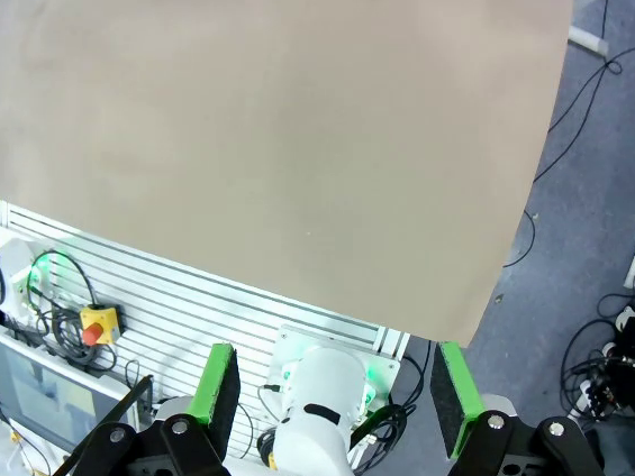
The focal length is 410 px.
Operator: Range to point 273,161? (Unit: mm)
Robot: 547 mm.
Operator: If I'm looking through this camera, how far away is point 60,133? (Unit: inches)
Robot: 23.5 in.
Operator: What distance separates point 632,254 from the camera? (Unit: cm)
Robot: 128.9 cm.
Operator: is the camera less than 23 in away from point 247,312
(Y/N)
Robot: N.
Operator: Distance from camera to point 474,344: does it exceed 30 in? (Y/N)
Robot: Y.
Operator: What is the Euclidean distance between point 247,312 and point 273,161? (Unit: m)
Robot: 0.342 m.
